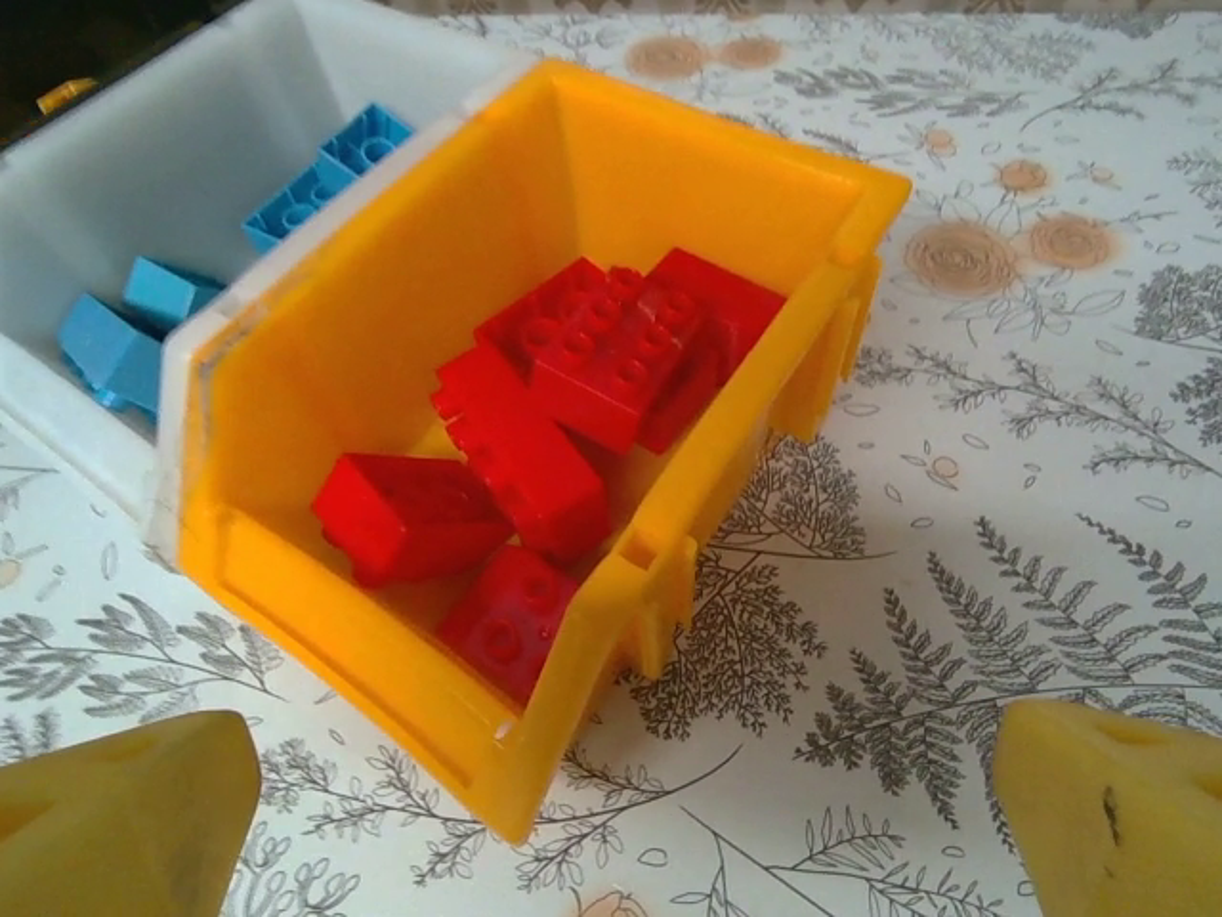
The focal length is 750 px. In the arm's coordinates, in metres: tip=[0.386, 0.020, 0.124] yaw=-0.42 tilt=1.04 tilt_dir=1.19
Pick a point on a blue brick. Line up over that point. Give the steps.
Blue brick: at (375, 132)
Going straight down, the gripper lands at: (660, 849)
Offset right in the image ≈ -0.093 m
Offset up in the image ≈ 0.235 m
Image right, in the arm's axes = (cos(yaw), sin(yaw)) = (cos(-0.42), sin(-0.42)) = (0.913, -0.408)
Image up, in the arm's axes = (-sin(yaw), cos(yaw)) = (0.408, 0.913)
Move = offset right · image right + offset up · image up = -0.093 · (0.913, -0.408) + 0.235 · (0.408, 0.913) = (0.011, 0.252) m
Goal = tip + move = (0.386, 0.020) + (0.011, 0.252) = (0.397, 0.272) m
Length of the move = √(0.011² + 0.252²) = 0.252 m
Already lined up (within 0.02 m)? 0.252 ≥ 0.02, so no
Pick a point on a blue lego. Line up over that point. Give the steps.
Blue lego: at (111, 354)
Going straight down, the gripper lands at: (660, 849)
Offset right in the image ≈ -0.153 m
Offset up in the image ≈ 0.127 m
Image right, in the arm's axes = (cos(yaw), sin(yaw)) = (cos(-0.42), sin(-0.42)) = (0.913, -0.408)
Image up, in the arm's axes = (-sin(yaw), cos(yaw)) = (0.408, 0.913)
Move = offset right · image right + offset up · image up = -0.153 · (0.913, -0.408) + 0.127 · (0.408, 0.913) = (-0.088, 0.178) m
Goal = tip + move = (0.386, 0.020) + (-0.088, 0.178) = (0.298, 0.198) m
Length of the move = √((-0.088)² + 0.178²) = 0.199 m
Already lined up (within 0.02 m)? 0.199 ≥ 0.02, so no
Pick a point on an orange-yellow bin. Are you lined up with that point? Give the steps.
Orange-yellow bin: at (579, 163)
Going straight down, the gripper lands at: (660, 849)
Offset right in the image ≈ -0.014 m
Offset up in the image ≈ 0.190 m
Image right, in the arm's axes = (cos(yaw), sin(yaw)) = (cos(-0.42), sin(-0.42)) = (0.913, -0.408)
Image up, in the arm's axes = (-sin(yaw), cos(yaw)) = (0.408, 0.913)
Move = offset right · image right + offset up · image up = -0.014 · (0.913, -0.408) + 0.190 · (0.408, 0.913) = (0.065, 0.179) m
Goal = tip + move = (0.386, 0.020) + (0.065, 0.179) = (0.451, 0.199) m
Length of the move = √(0.065² + 0.179²) = 0.190 m
Lined up (within 0.02 m)? 0.190 ≥ 0.02, so no
